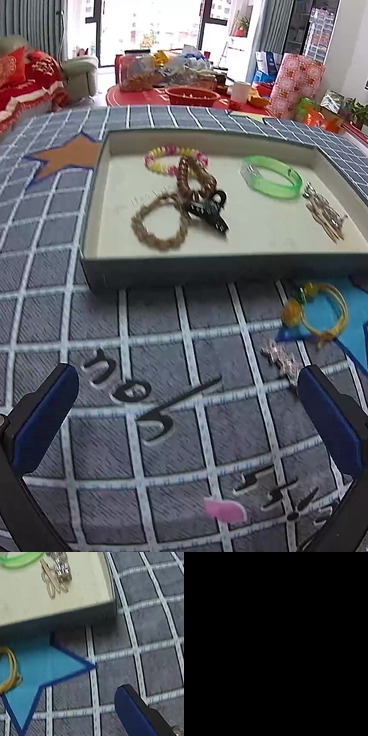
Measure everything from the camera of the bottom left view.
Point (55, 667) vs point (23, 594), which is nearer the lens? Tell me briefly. Point (55, 667) is closest.
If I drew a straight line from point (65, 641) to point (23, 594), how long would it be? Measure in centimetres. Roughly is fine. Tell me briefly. Just about 8 cm.
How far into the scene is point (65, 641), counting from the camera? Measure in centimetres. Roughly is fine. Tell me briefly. 19 cm or so.
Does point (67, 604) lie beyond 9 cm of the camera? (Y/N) Y
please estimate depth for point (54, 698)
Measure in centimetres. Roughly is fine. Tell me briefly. The camera is 17 cm from point (54, 698).
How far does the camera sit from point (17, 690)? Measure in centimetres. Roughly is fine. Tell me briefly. Around 18 cm.
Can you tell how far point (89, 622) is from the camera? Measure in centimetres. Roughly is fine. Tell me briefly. 19 cm.
